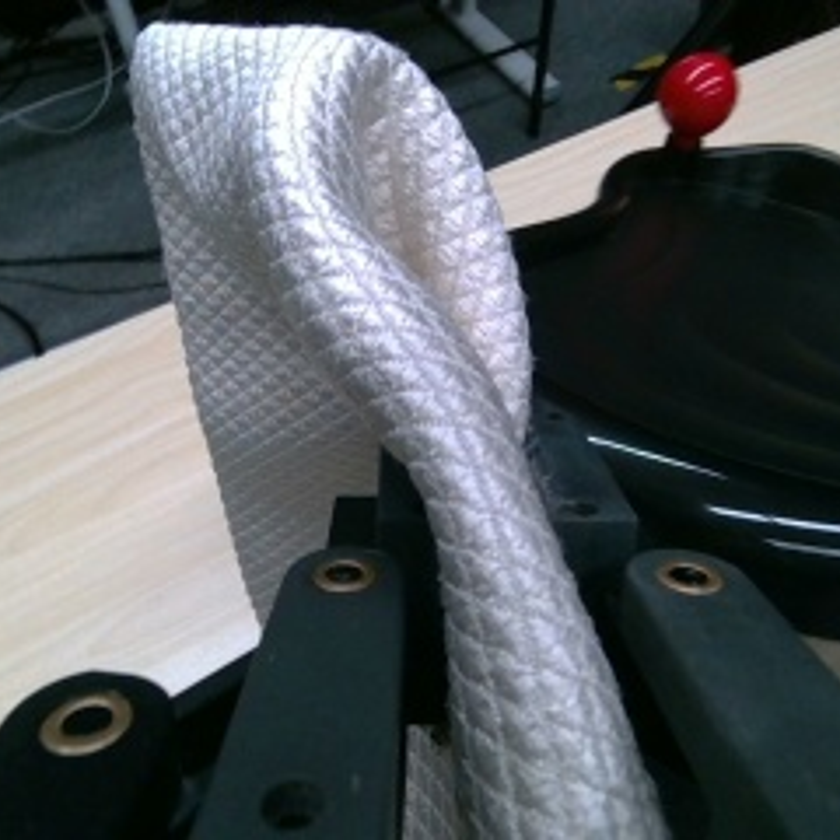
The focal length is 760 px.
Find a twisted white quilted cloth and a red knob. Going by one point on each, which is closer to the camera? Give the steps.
Twisted white quilted cloth: pixel (337, 246), depth ≈ 8.3 cm
Red knob: pixel (698, 85), depth ≈ 29.6 cm
Depths: 8.3 < 29.6
Closer: twisted white quilted cloth
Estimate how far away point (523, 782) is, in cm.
6.4
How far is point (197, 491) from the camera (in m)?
0.372
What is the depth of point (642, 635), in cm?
7.0
